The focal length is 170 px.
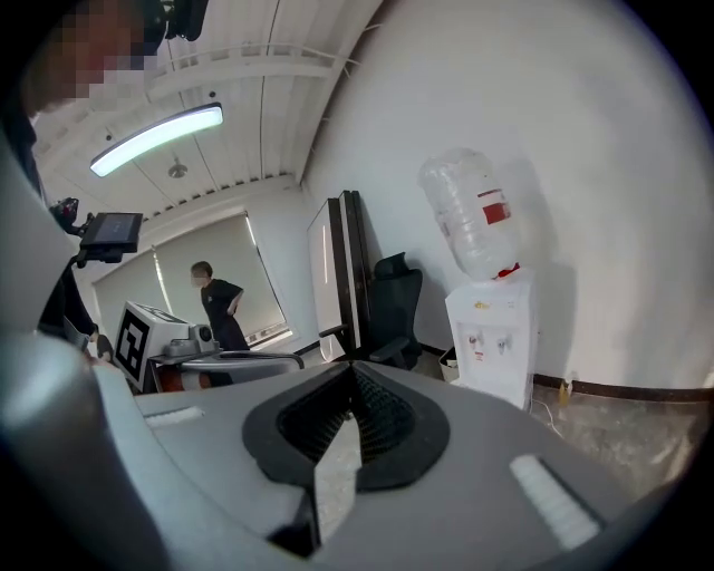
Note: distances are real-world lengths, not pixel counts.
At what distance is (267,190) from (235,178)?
489 millimetres

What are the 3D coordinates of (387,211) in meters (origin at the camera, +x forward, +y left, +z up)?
(1.278, -0.255, 0.554)

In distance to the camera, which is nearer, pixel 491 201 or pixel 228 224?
pixel 491 201

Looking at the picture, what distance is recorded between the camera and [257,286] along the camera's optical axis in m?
2.30

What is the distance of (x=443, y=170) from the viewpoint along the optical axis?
1.492 feet

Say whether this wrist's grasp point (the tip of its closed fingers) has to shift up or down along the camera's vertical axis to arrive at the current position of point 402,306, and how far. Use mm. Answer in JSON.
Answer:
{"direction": "down", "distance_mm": 120}

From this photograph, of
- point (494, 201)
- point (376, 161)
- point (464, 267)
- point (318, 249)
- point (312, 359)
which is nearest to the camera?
point (494, 201)

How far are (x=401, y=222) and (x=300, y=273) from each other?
1709mm

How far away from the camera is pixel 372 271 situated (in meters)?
1.56

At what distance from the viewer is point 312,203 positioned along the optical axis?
2384 mm

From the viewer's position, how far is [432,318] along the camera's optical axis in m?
1.27

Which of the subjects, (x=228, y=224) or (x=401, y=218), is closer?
(x=401, y=218)

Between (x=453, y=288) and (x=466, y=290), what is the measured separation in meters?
0.51

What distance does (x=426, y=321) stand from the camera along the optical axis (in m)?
1.34

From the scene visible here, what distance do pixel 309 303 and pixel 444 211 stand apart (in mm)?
2255

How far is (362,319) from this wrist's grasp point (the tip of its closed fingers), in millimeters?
1346

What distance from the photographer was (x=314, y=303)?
8.156 ft

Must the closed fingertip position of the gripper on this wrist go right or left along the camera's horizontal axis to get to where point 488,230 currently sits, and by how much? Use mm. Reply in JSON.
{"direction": "right", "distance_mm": 415}

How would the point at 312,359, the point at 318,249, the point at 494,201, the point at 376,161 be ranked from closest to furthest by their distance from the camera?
the point at 494,201 < the point at 376,161 < the point at 318,249 < the point at 312,359

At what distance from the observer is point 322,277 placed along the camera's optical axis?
5.703 ft

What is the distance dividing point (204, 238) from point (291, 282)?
1.51 metres

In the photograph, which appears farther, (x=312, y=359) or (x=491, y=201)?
(x=312, y=359)

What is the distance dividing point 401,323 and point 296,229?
6.850ft

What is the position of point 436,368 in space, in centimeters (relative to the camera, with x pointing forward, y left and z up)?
(123.0, -67.3, -73.1)

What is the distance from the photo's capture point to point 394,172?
107.7cm

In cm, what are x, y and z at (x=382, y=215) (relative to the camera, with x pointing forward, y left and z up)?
(134.3, -21.9, 54.1)

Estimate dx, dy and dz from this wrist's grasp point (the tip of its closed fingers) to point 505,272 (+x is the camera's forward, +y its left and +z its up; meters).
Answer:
(0.333, -0.492, 0.079)
